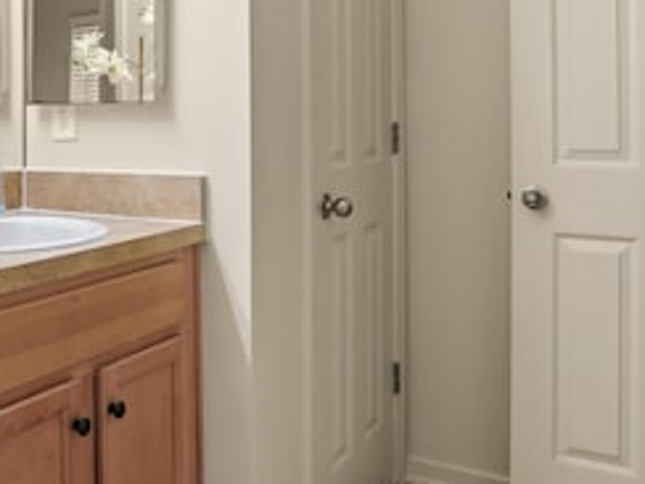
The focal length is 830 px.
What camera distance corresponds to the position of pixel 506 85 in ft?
8.57

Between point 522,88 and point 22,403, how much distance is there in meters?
1.61

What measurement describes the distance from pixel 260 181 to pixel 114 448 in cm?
62

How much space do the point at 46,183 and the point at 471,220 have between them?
4.33 feet

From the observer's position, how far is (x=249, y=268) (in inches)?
71.0

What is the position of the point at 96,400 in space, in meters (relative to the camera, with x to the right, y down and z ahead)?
(-0.42, 0.29, 1.52)

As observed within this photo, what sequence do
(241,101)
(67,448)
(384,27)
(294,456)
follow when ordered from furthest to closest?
(384,27) → (294,456) → (241,101) → (67,448)

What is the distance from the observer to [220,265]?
1.82 metres

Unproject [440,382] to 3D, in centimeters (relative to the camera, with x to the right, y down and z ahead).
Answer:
(34, 42, 280)

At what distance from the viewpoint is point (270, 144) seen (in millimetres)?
1849

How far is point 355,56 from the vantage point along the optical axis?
2.31 metres

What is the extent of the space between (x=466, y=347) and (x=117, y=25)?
151 cm

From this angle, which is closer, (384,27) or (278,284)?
(278,284)

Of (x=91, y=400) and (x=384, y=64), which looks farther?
(x=384, y=64)

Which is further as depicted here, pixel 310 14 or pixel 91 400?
pixel 310 14

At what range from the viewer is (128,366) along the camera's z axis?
1.60 m

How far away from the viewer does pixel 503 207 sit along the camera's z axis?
265 centimetres

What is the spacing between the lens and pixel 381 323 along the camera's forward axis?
265 centimetres

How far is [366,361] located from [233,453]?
72 centimetres

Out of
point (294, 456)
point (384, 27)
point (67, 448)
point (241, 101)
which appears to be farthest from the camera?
point (384, 27)

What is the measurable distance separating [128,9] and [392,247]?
1.20m

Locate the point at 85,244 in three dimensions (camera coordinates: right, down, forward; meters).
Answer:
(-0.43, 0.01, 1.49)

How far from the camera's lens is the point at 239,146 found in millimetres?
1769
